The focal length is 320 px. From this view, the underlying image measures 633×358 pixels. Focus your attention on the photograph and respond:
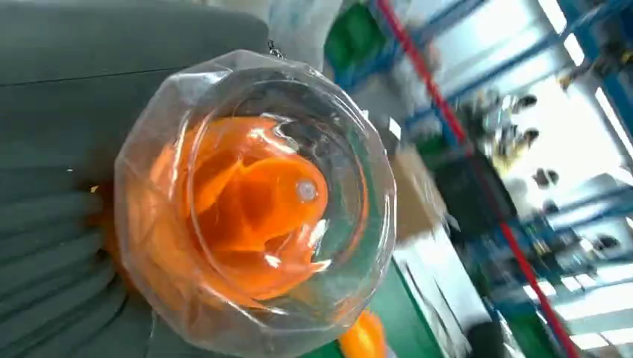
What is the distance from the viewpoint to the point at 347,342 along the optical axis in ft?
1.509

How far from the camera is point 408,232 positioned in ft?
2.604

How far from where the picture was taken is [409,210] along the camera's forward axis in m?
0.790

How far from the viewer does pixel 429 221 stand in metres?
0.775

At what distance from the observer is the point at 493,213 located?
1875 millimetres
